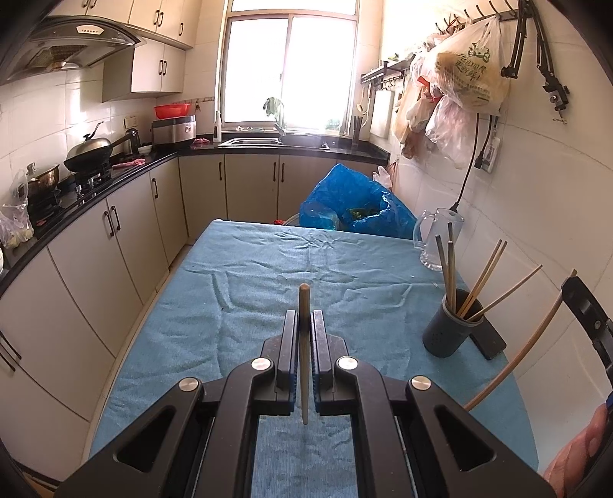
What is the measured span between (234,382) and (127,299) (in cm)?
130.6

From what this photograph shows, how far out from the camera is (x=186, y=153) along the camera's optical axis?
136.3 centimetres

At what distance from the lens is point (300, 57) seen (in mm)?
1471

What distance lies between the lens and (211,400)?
62 mm

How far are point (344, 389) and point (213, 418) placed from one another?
45mm

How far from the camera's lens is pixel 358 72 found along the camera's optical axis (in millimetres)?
1484

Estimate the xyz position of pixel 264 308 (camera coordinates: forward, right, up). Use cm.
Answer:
(40.9, -7.2, -9.2)

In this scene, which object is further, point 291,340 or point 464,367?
point 464,367

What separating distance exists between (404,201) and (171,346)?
4.013ft

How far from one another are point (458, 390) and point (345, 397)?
1.205 feet

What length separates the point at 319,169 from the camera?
1455 mm

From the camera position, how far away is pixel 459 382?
11.51 inches

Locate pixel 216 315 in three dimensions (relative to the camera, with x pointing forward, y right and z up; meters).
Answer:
(0.380, -0.152, -0.101)

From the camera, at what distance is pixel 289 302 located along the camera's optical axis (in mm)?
426

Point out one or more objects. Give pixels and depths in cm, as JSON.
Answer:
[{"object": "tabletop", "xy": [249, 291], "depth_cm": 43.6}, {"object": "slim round wooden chopstick", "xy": [304, 307], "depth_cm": 11.7}, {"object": "dark perforated cylindrical holder", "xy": [446, 333], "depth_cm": 31.2}]

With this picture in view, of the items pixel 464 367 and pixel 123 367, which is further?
pixel 464 367

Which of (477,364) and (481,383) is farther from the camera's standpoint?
(477,364)

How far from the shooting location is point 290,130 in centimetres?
184.6
